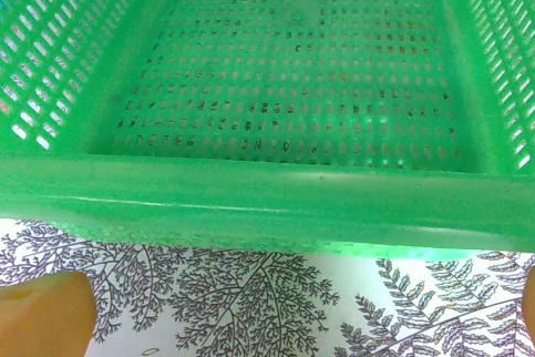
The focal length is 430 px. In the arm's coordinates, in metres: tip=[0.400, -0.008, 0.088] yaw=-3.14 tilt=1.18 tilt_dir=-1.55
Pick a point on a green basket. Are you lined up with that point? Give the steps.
Green basket: at (279, 205)
Where the gripper would land, going straight down: (308, 291)
Error right in the image ≈ -0.004 m
Error up in the image ≈ 0.008 m
Image right, in the arm's axes = (cos(yaw), sin(yaw)) = (cos(-3.14), sin(-3.14)) = (-1.000, -0.002)
Image up, in the arm's axes = (-sin(yaw), cos(yaw)) = (0.002, -1.000)
Move = error right × image right + error up × image up = -0.004 × (-1.000, -0.002) + 0.008 × (0.002, -1.000) = (0.004, -0.008) m
New position = tip + move = (0.400, -0.008) + (0.004, -0.008) = (0.404, -0.016) m
Length of the move = √(0.004² + (-0.008)²) = 0.009 m
Lined up (within 0.02 m)? 0.009 < 0.02, so yes
